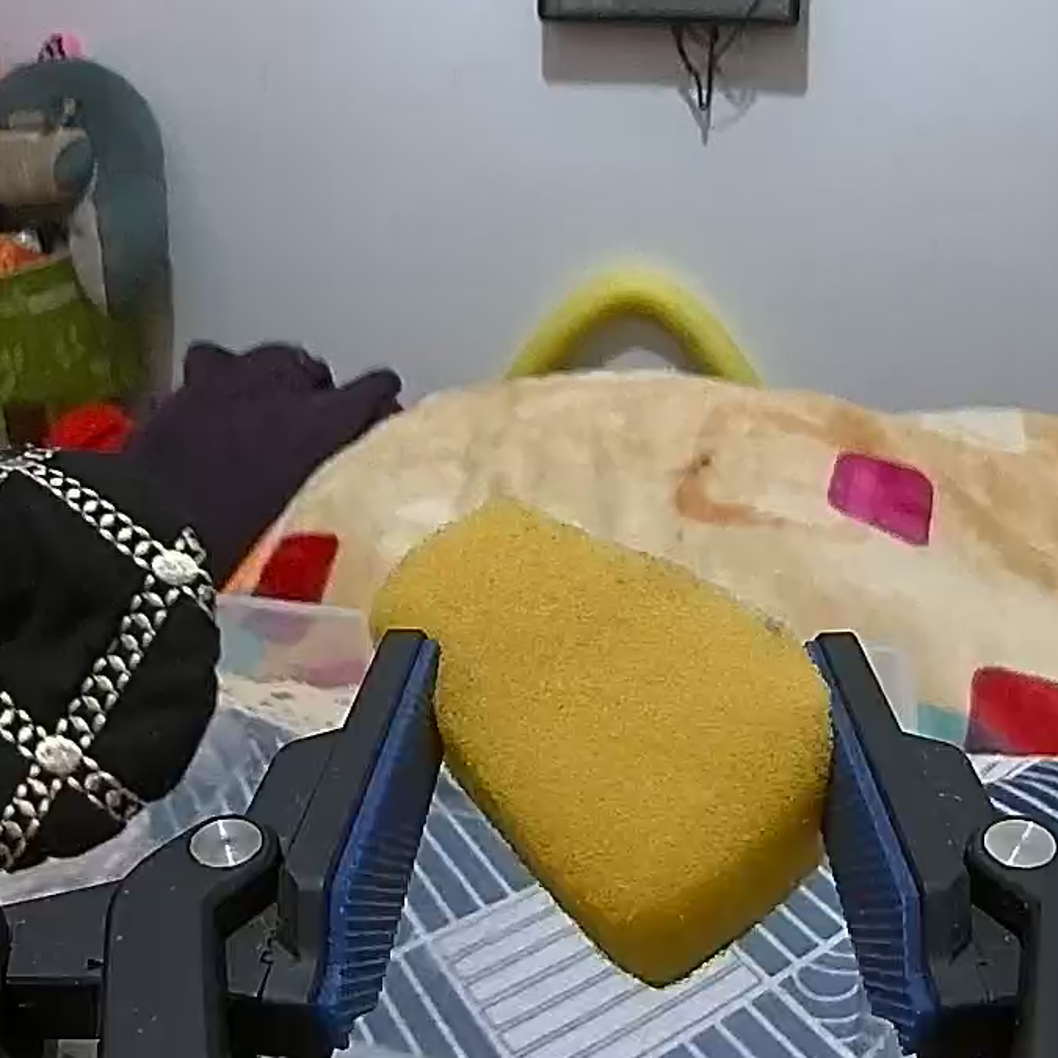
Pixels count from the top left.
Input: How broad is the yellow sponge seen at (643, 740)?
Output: About 3.9 centimetres across.
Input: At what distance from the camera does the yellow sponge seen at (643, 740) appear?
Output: It's 10.4 centimetres away.
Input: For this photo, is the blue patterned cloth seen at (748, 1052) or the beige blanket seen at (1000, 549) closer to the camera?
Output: The blue patterned cloth is closer to the camera.
